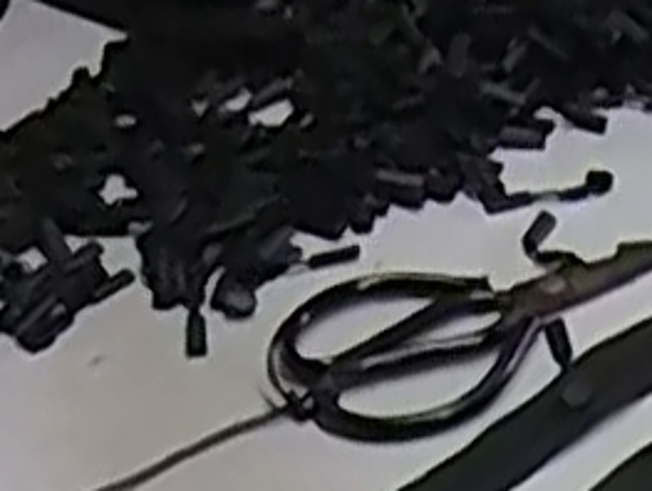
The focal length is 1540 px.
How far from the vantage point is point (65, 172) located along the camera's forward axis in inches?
30.52

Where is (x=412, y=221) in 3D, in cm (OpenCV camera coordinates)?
(4.1, -1.1, 72.9)

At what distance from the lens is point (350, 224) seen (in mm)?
726

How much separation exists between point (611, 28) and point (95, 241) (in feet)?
0.945

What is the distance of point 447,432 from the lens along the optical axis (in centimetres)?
60.6

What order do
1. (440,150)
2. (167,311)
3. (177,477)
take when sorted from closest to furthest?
(177,477) < (167,311) < (440,150)

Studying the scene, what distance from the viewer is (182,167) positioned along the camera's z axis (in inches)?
30.56

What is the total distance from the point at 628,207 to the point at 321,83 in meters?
0.187

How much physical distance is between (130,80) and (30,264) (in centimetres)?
17.5

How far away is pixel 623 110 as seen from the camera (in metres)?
0.793

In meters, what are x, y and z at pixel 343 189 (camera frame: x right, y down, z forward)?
(0.009, -0.026, 0.740)

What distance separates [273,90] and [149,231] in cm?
13.8

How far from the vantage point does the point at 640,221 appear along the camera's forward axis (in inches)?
28.05

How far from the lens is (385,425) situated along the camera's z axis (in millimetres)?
617

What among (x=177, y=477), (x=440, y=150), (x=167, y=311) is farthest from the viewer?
(x=440, y=150)

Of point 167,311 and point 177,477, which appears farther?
point 167,311

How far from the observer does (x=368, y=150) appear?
763 millimetres

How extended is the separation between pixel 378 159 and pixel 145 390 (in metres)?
0.182

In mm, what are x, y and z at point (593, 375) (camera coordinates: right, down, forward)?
(108, 52, 616)

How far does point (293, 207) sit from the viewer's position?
73.0cm

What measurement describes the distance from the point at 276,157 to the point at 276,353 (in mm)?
155
